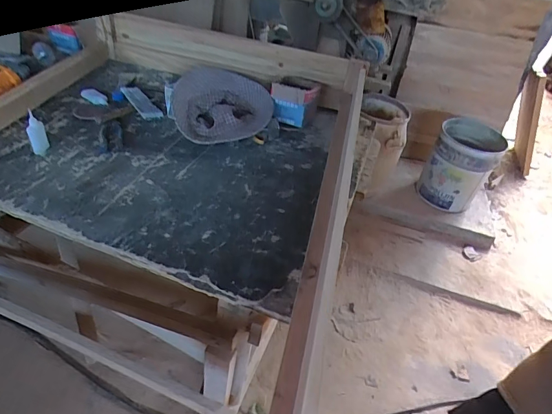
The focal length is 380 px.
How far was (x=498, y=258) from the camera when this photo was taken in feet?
5.754

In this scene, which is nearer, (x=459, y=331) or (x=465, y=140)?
(x=459, y=331)

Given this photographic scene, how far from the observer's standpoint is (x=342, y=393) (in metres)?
1.239

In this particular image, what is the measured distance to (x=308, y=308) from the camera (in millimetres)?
593

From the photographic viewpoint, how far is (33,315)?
42.73 inches

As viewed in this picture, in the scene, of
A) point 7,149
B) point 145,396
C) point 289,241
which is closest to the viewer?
point 289,241

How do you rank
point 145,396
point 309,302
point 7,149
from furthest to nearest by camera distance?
1. point 145,396
2. point 7,149
3. point 309,302

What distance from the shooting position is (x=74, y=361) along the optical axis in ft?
4.007

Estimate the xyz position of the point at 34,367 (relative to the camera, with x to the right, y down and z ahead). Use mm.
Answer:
(-731, 485, 1155)

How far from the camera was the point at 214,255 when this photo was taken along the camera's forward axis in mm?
715

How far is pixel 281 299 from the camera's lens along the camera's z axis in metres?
0.669

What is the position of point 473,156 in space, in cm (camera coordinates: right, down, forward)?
(85.8, -21.8, 165.7)

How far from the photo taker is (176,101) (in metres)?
1.005

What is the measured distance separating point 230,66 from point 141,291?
0.806 m

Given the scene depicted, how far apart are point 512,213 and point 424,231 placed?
1.880 ft

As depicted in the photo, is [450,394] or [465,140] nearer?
[450,394]

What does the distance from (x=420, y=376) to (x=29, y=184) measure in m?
1.298

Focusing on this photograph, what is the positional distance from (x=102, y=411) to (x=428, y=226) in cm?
151.5

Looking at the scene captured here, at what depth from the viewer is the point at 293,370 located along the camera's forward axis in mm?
517

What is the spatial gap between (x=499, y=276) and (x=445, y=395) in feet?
2.134

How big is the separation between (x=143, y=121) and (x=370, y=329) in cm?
106.8

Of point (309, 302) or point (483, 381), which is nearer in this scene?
point (309, 302)

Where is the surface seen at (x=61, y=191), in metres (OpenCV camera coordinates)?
(-0.444, -0.033, 0.790)
